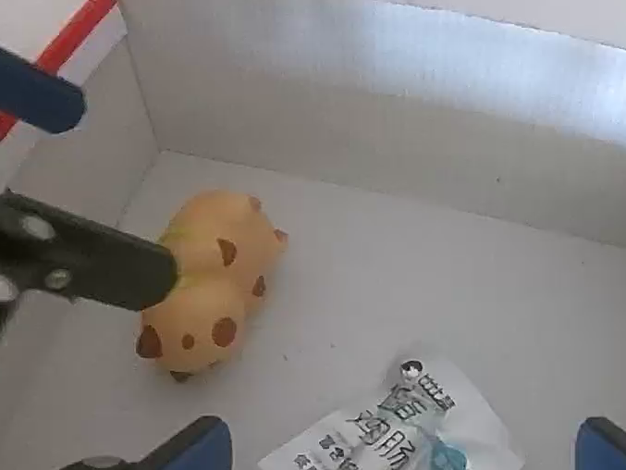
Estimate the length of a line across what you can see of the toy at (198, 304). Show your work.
Physical size: about 7.7 cm
Endpoints: (171, 374), (241, 194)
Apparent size = sqrt((241 - 171)^2 + (374 - 194)^2) = 193 px
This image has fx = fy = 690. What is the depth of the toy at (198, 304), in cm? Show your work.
Distance = focal length * physical size / apparent size = 690 * 7.7 / 193 = 27.5 cm
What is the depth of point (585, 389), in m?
0.279
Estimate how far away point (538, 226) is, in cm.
32.1
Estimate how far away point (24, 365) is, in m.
0.267
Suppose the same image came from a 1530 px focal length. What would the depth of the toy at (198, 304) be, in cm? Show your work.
Distance = focal length * physical size / apparent size = 1530 * 7.7 / 193 = 61.0 cm
